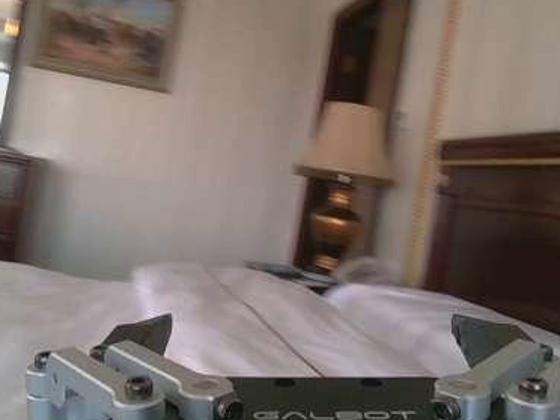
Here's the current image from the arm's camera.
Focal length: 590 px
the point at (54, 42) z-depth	3280 millimetres
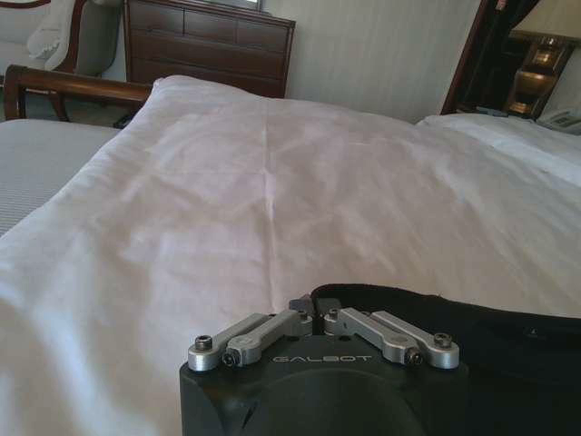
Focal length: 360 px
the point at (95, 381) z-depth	241 millimetres
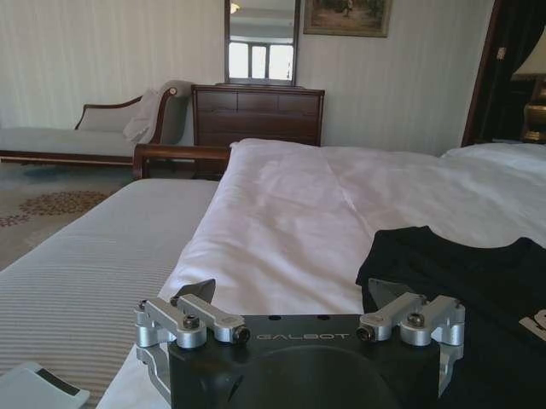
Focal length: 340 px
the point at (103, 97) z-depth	3279 millimetres
